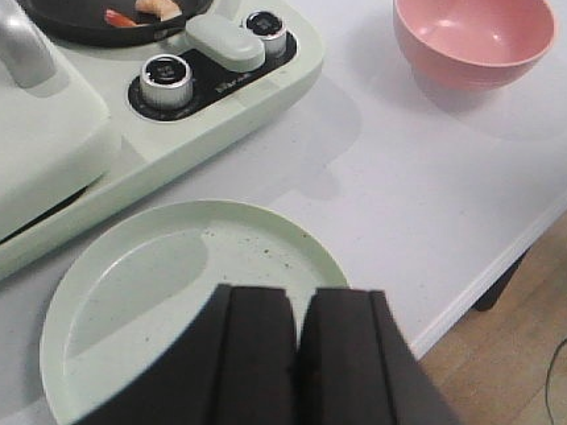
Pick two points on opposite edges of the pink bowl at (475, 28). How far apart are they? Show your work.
Real span ≈ 13.4 cm
Opposite edges: (394, 25), (555, 25)
Apparent span = 555 − 394 = 161 px
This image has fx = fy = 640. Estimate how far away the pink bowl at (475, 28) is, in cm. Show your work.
Distance = focal length × real span ÷ apparent span = 640 × 13.4 ÷ 161 = 53.3 cm
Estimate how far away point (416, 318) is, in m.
0.426
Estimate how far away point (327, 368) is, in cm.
8.9
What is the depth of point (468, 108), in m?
0.550
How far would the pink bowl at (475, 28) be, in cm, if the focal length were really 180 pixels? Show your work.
Distance = focal length × real span ÷ apparent span = 180 × 13.4 ÷ 161 = 15.0 cm
